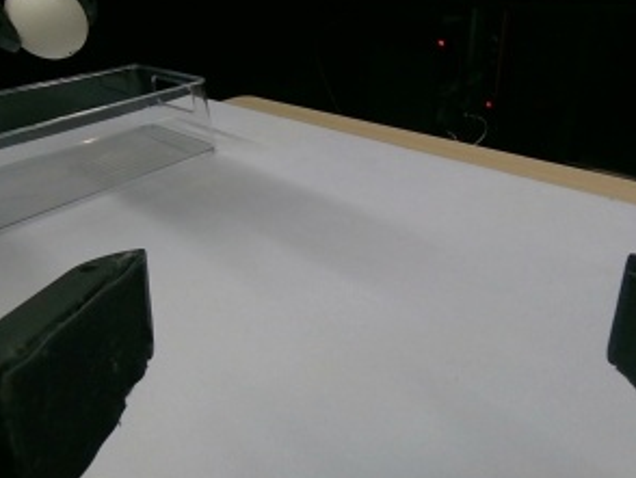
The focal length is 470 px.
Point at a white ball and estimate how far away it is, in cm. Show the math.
Location: (44, 9)
Edges: (18, 32), (79, 3)
Size in pixels = √((79 - 18)² + (32 - 3)²) = 68 px
Actual size ≈ 3.5 cm
Distance from the camera = focal length · actual size / size in pixels = 470 · 3.5 / 68 = 24.2 cm
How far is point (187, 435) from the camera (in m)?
0.215
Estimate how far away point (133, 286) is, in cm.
7.9
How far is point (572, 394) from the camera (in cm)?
22.2
